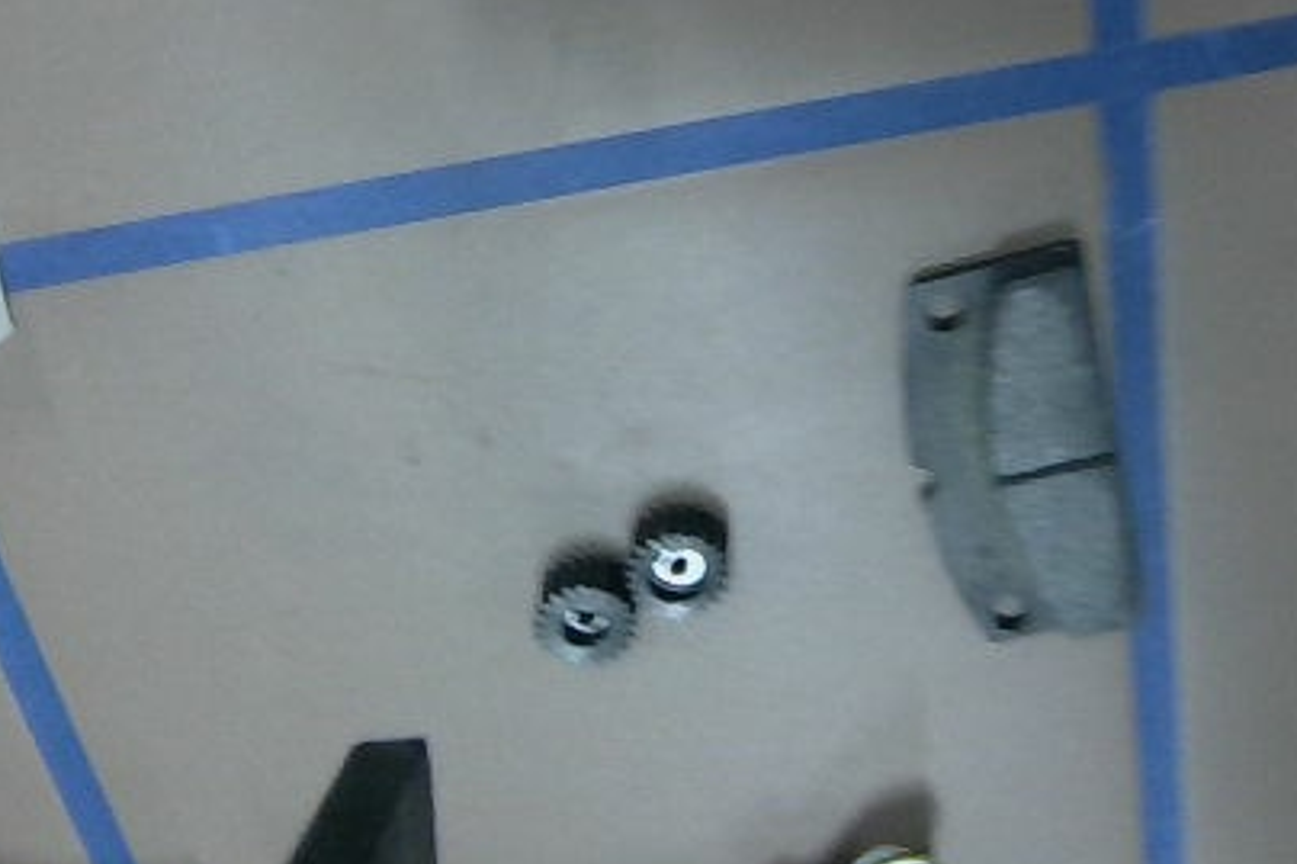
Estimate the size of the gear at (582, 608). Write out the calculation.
Actual size ≈ 2.0 cm
Opposite edges: (537, 608), (634, 608)
Size in the image = 634 - 537 = 97 px
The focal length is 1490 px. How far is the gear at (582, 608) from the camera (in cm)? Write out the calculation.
Distance from the camera = focal length * actual size / size in the image = 1490 * 2.0 / 97 = 30.7 cm
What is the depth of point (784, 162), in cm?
28.1
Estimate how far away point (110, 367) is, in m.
0.292
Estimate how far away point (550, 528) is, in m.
0.310
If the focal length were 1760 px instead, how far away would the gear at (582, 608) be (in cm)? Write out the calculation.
Distance from the camera = focal length * actual size / size in the image = 1760 * 2.0 / 97 = 36.3 cm
